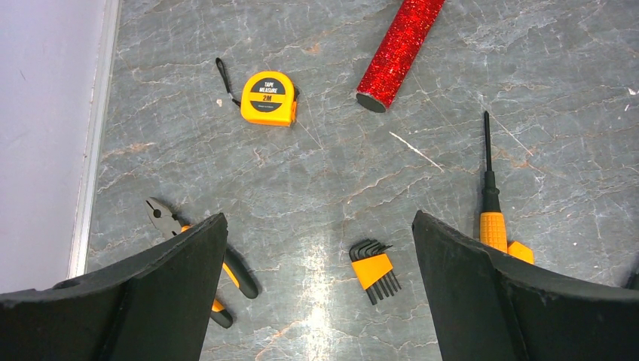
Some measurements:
Prompt: Reading the picture like a line of English text, which of the red glittery cylinder @ (x=380, y=97) or the yellow tape measure would you reach last?
(1) the yellow tape measure
(2) the red glittery cylinder
Response: 2

Prompt: If a divider is placed between the red glittery cylinder @ (x=380, y=97) and the yellow tape measure, on which side of it in the image does the yellow tape measure end up, right or left?
(1) right
(2) left
Response: 2

